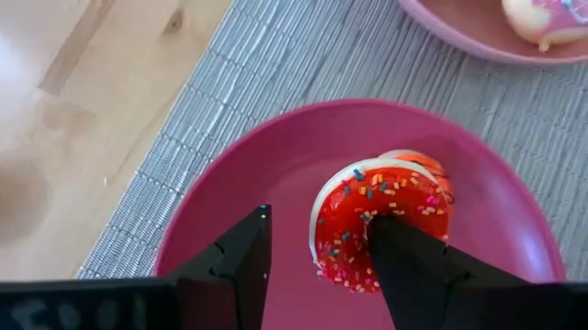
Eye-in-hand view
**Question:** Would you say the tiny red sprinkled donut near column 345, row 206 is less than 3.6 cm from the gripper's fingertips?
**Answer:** Yes.

